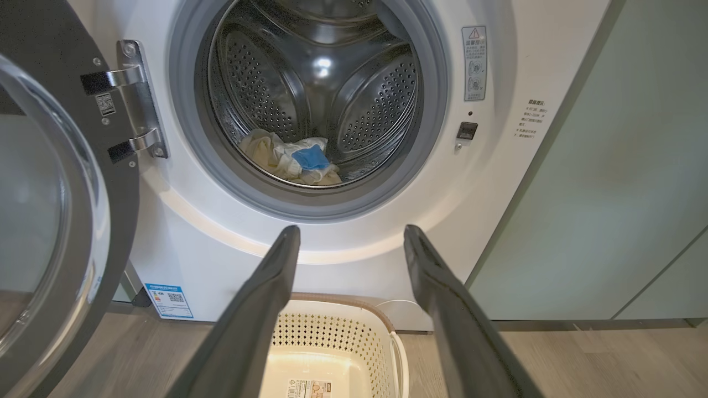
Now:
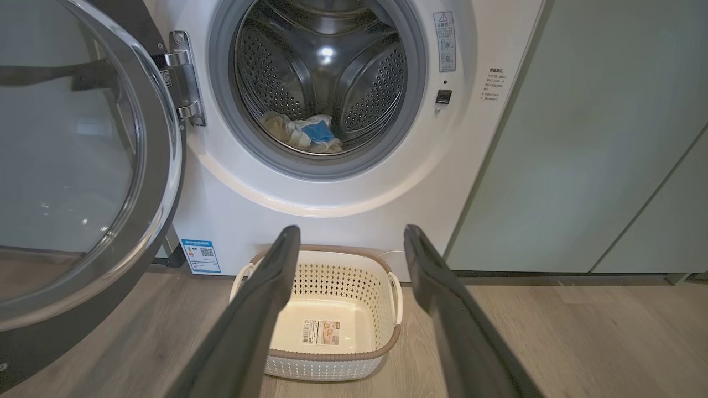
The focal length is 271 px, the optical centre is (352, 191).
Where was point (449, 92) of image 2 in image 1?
[474, 125]
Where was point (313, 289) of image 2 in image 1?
[301, 340]
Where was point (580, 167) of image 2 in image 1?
[619, 212]
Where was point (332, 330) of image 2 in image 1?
[322, 394]
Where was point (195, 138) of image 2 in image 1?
[156, 172]
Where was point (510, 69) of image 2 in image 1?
[553, 102]
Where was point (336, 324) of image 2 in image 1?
[327, 385]
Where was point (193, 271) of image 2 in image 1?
[161, 315]
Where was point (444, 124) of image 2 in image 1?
[465, 162]
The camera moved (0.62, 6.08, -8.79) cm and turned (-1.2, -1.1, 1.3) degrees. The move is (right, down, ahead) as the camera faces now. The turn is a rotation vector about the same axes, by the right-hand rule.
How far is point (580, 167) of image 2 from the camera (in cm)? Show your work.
Same point in image 1: (619, 212)
Lens distortion: too large to triangulate
Depth by eye ~ 48.7 cm
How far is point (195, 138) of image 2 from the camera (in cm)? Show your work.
Same point in image 1: (156, 172)
Lens distortion: small
Without the rotation = (156, 172) rotated by (1.2, 1.1, -1.3) degrees = (163, 171)
Disparity in y = 171 - 138 = 33 px
Pixels from centre = 171 - 191 = -20 px
Depth = (focal length * move down - pixels from centre * move ahead) / disparity = (271 * 6.08 - (-20) * (-8.79)) / 33 = (1647.68 - 175.8) / 33 = 1471.88 / 33 = 44.6 cm
